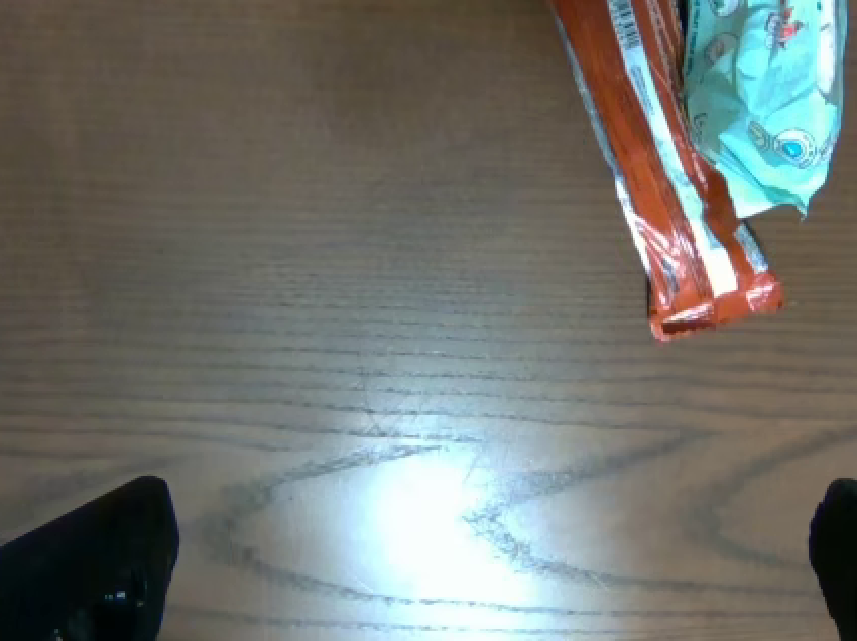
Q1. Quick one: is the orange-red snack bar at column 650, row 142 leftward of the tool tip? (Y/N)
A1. N

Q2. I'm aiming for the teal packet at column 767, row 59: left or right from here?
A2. right

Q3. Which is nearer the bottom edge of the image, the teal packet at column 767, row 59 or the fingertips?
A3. the fingertips

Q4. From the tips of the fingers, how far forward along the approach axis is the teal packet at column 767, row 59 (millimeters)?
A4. 151 mm

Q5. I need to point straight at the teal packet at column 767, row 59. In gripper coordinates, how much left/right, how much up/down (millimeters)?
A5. right: 90 mm and up: 45 mm

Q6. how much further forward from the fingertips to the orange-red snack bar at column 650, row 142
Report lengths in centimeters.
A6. 15.7 cm

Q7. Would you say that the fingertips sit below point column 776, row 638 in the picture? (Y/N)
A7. N

